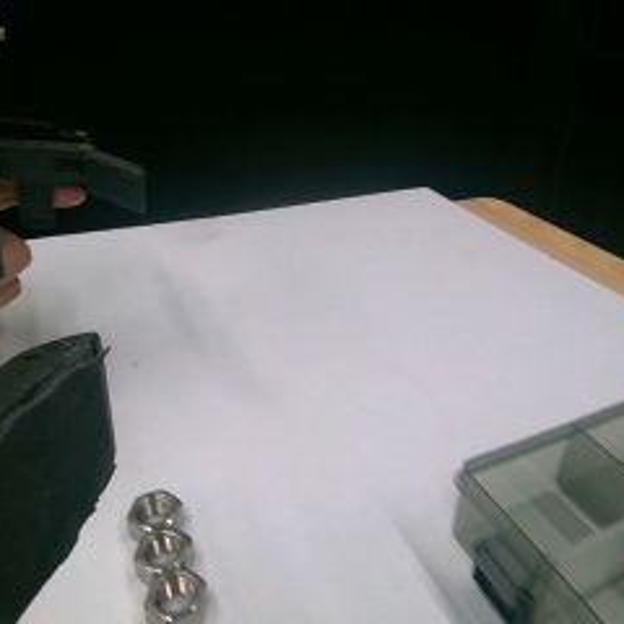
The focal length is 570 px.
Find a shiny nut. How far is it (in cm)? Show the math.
Pixel: (165, 549)
Endpoints: (150, 532), (170, 568)
Apparent size = √((170 − 150)² + (568 − 532)²) = 41 px
Real size ≈ 1.6 cm
Distance = focal length × real size / apparent size = 570 × 1.6 / 41 = 22.2 cm
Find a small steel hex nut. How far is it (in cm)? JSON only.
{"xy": [157, 505], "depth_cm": 24.6}
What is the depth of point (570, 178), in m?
1.429
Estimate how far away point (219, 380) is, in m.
0.333
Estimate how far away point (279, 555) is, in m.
0.237
